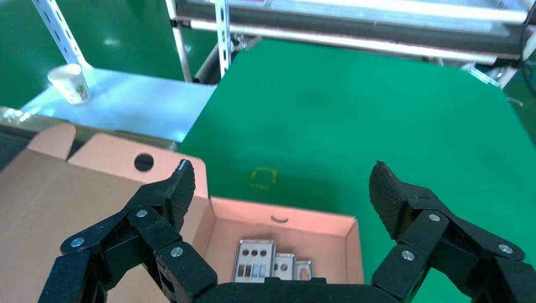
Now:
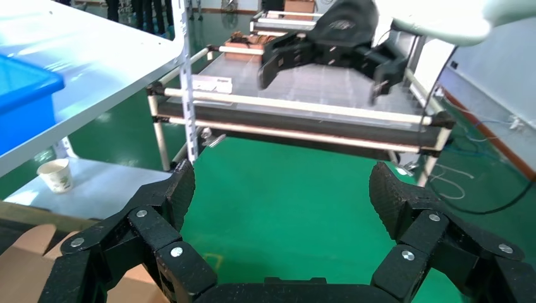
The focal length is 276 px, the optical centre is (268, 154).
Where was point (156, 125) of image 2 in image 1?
[175, 31]
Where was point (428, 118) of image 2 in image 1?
[520, 16]
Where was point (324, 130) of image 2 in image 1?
[378, 35]
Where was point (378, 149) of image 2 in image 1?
[441, 60]
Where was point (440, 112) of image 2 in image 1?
out of view
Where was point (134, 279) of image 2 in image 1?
hidden
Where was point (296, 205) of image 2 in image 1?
[358, 115]
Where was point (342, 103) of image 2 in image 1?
[402, 0]
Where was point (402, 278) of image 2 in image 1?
on the gripper
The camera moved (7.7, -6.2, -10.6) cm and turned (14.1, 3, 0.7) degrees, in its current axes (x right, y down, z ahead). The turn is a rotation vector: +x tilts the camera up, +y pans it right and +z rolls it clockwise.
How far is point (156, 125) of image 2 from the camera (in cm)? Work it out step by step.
In image 1: (175, 31)
Lens distortion: small
Corrected for the turn = (175, 31) rotated by (-14.1, -3, -0.7) degrees = (165, 105)
Shift in y = 105 − 125 = -20 px
Pixels from centre = 105 − 154 = -49 px
Depth = (focal length × move down − pixels from centre × move ahead) / shift = (276 × (-6.2) − (-49) × (-10.6)) / (-20) = (-1711.2 − 519.4) / (-20) = -2230.6 / (-20) = 111.5 cm
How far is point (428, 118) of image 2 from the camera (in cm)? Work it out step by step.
In image 1: (520, 16)
Lens distortion: small
Corrected for the turn = (520, 16) rotated by (-14.1, -3, -0.7) degrees = (475, 94)
Shift in x = 475 − 428 = 47 px
Pixels from centre = 475 − 268 = 207 px
Depth = (focal length × move right − pixels from centre × move ahead) / shift = (276 × 7.7 − 207 × (-10.6)) / 47 = (2125.2 − (-2194.2)) / 47 = 4319.4 / 47 = 91.9 cm
